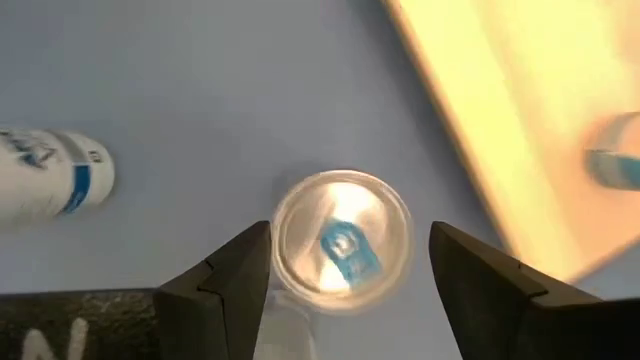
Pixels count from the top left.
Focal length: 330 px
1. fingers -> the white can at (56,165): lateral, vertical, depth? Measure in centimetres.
15.5 centimeters left, then 0.2 centimeters up, then 7.0 centimeters forward.
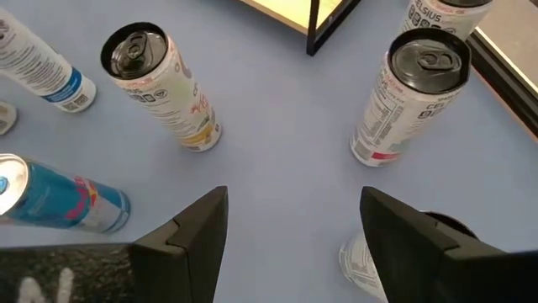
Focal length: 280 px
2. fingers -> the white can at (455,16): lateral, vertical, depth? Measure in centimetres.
12.5 centimeters right, then 7.9 centimeters up, then 12.9 centimeters forward.
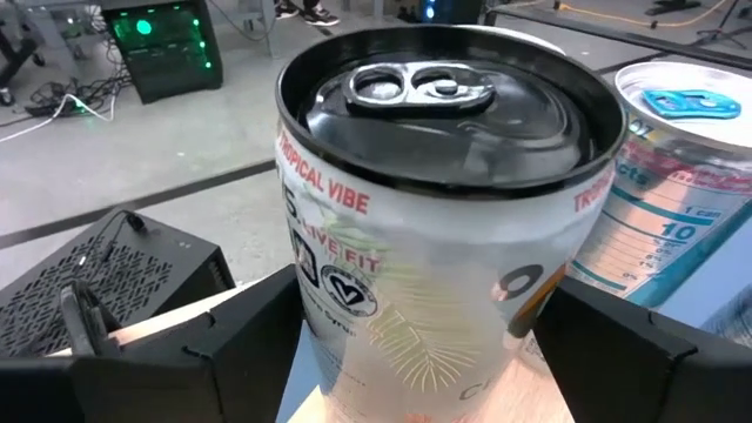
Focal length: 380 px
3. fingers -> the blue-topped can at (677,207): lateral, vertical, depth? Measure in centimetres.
8.3 centimeters right, then 1.7 centimeters up, then 1.5 centimeters forward.
